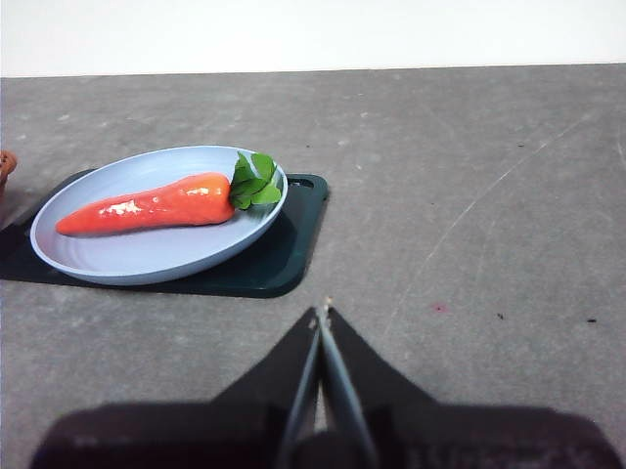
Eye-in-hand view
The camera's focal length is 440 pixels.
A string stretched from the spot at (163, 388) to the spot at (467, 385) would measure 16.7 cm.
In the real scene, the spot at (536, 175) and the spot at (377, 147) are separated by 16.0 cm, point to point.
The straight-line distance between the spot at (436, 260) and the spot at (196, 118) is 40.2 cm.
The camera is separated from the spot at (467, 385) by 23.7 cm.
